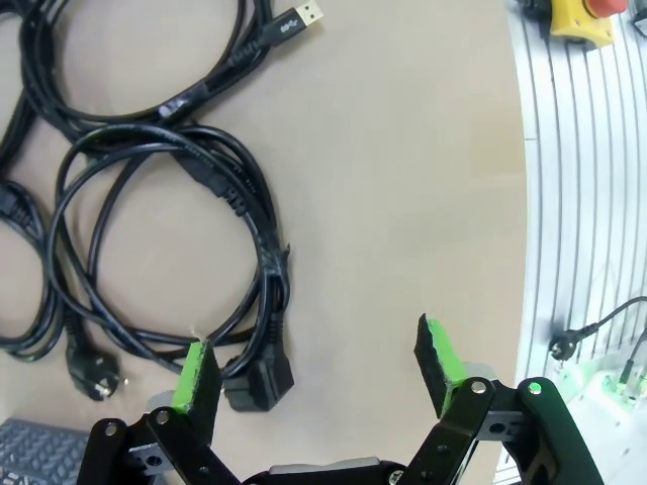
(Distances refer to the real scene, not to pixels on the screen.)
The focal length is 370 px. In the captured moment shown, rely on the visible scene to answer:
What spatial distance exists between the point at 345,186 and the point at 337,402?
14.8 cm

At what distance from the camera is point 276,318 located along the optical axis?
20.8 cm

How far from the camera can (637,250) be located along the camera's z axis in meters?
0.372

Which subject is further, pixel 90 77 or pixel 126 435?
pixel 90 77

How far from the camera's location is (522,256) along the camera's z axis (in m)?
0.221

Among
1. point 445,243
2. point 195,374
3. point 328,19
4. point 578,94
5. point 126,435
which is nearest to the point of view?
point 126,435

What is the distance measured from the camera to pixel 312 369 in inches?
9.27

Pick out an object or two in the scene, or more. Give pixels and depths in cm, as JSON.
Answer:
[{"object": "USB connector", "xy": [301, 16], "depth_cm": 17.2}, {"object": "chunky angled plug", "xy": [258, 379], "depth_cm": 20.3}]

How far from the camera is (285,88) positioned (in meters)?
0.196

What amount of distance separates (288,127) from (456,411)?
17.0 centimetres

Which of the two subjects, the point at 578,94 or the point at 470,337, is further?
the point at 578,94

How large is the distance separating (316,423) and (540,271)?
30.7cm

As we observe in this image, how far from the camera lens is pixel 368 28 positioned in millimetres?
189

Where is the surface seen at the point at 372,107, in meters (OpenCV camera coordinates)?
(0.028, -0.081, 0.200)

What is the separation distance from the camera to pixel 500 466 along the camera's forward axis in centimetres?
44.6

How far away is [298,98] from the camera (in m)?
0.198

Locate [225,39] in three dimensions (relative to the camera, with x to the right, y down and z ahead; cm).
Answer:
(-5.8, -12.3, 18.8)

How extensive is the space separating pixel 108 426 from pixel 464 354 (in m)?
0.221
